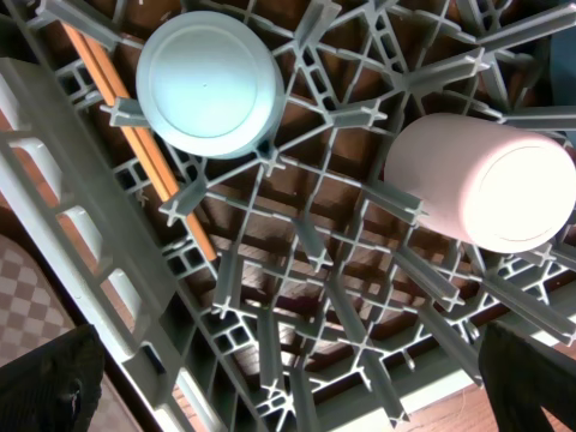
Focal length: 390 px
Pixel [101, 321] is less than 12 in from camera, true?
yes
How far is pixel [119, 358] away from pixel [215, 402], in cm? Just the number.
9.1
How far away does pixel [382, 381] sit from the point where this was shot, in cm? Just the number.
24.1
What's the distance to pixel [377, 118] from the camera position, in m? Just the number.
0.182
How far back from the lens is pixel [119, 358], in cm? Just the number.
18.7
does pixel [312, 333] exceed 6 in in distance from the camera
yes
